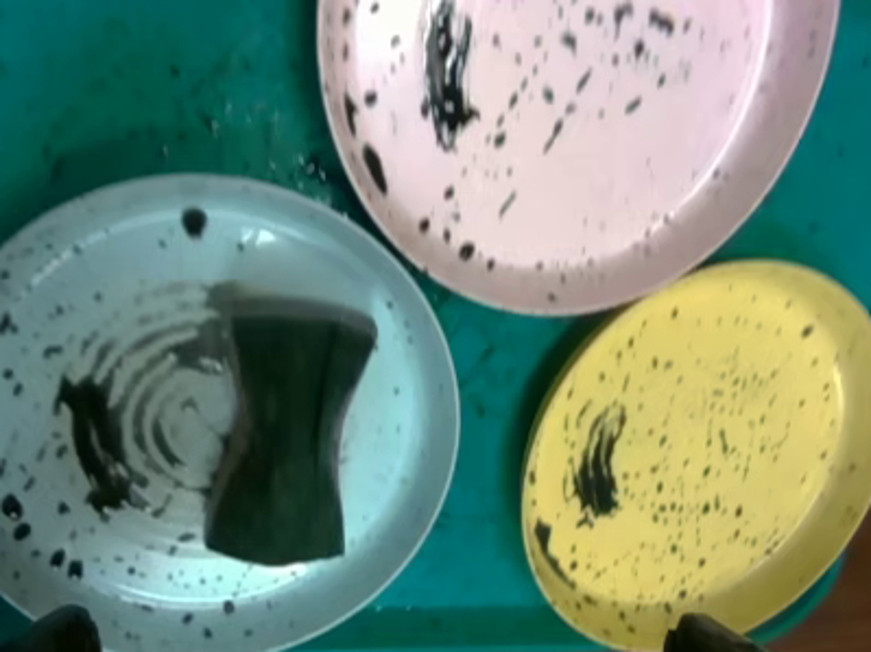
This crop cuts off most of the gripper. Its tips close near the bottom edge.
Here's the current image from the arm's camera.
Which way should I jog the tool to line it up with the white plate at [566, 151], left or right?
right

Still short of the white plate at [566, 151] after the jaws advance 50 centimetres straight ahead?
nope

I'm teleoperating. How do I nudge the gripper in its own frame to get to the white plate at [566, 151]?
right by 6.9 centimetres; up by 3.7 centimetres; forward by 20.6 centimetres

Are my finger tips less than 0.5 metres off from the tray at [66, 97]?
yep

